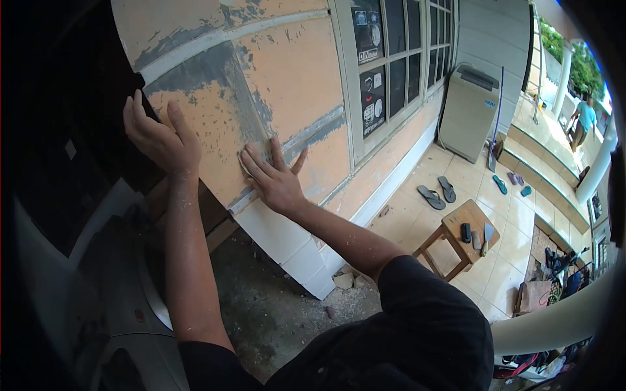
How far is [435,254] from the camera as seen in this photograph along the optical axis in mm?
1111

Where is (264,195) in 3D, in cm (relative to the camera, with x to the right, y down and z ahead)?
(-11.2, -0.1, 39.8)

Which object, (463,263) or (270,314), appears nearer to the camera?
(463,263)

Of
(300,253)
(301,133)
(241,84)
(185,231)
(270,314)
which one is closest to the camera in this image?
(185,231)

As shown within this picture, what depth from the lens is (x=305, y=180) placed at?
656 millimetres

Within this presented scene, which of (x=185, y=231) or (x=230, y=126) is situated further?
(x=230, y=126)

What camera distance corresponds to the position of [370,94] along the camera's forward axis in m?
0.717

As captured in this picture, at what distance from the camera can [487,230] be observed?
0.764 metres

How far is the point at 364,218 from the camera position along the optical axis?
51.32 inches

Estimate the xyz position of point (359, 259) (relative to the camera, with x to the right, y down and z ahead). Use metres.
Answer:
(0.085, 0.135, 0.407)

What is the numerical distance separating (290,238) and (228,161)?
37.0 centimetres

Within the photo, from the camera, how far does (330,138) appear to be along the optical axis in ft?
2.118

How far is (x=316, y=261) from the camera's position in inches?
35.60

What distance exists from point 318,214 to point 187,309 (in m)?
0.316

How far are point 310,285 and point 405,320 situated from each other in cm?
87.4

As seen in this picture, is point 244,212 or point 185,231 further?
point 244,212

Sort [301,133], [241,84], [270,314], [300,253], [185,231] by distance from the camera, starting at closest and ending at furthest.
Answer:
1. [185,231]
2. [241,84]
3. [301,133]
4. [300,253]
5. [270,314]

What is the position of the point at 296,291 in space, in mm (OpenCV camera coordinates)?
(-186, 767, 1474)

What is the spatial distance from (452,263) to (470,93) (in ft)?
4.879

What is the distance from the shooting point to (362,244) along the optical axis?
0.405m

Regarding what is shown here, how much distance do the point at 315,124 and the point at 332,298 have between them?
4.328 feet

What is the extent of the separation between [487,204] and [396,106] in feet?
4.566

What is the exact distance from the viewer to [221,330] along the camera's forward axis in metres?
0.243
